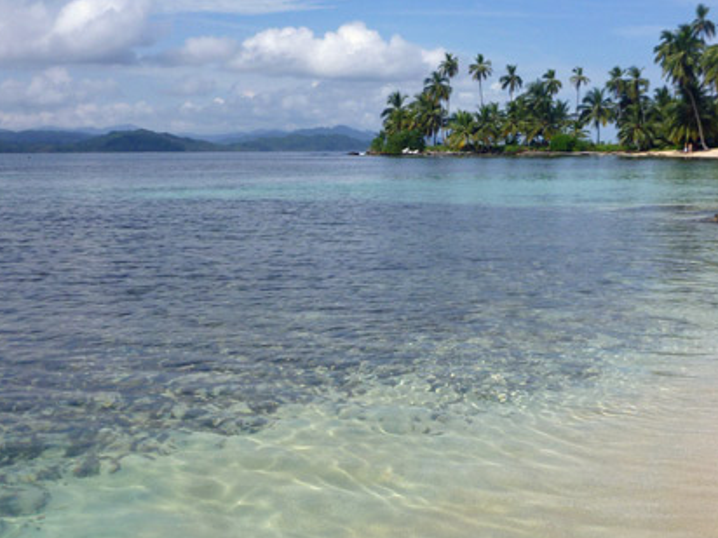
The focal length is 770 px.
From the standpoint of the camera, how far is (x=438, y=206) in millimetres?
34132

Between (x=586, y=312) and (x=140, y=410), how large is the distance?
695 cm

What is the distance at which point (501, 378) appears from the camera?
780cm

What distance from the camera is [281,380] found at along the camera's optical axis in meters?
7.85

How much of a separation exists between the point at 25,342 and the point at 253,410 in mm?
4250

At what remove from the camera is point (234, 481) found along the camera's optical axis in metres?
5.35

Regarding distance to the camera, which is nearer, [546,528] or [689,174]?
[546,528]

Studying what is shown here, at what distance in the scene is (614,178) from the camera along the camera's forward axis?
57.3m

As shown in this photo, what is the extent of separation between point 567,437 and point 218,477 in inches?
108

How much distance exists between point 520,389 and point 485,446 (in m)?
1.64

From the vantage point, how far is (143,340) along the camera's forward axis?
9.69 m

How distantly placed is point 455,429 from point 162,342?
15.3ft

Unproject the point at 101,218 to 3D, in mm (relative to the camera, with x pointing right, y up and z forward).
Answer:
(-9957, 1925, 29682)

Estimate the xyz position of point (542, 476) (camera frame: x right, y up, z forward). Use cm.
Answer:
(129, -146, 532)

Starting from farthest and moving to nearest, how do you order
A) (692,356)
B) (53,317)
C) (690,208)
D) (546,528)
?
(690,208) → (53,317) → (692,356) → (546,528)

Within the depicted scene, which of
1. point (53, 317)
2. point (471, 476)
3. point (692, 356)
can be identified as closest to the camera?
point (471, 476)

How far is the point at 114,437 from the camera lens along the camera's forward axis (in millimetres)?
6191

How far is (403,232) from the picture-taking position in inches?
933

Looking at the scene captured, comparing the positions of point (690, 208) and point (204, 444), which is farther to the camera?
point (690, 208)

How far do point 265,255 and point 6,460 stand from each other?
1289cm

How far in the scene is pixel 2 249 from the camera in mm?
19551

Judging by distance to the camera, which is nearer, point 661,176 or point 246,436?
point 246,436

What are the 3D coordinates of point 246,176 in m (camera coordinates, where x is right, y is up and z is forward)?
(-11.67, 9.47, 79.90)
